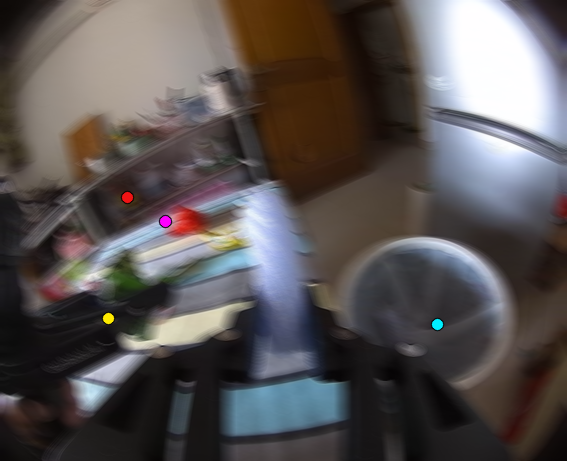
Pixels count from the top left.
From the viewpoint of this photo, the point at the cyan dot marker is 311 millimeters away.
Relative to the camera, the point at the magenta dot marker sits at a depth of 499 millimeters.
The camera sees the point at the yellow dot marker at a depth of 87 millimeters.
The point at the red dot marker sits 1098 millimeters from the camera.
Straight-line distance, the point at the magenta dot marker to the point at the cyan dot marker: 652 millimeters.
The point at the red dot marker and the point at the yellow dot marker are 1370 millimeters apart.
